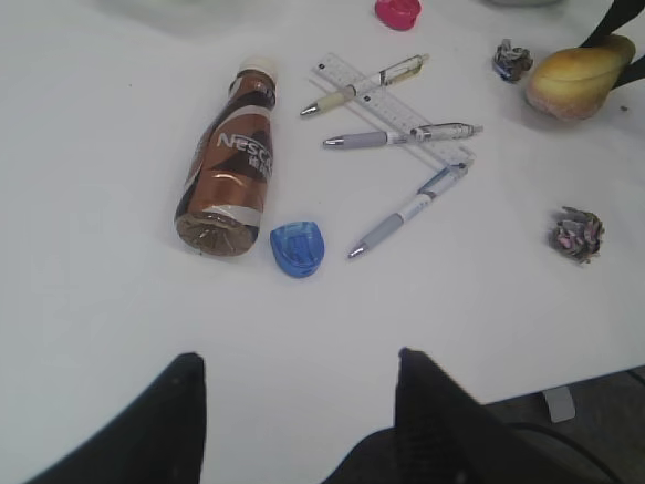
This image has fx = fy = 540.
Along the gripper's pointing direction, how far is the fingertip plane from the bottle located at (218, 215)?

0.234 metres.

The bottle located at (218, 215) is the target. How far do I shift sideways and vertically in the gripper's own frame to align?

Go 0.051 metres to the left and 0.033 metres down.

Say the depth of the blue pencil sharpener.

I'd say 0.395 metres.

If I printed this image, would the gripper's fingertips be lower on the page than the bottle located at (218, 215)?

Yes.

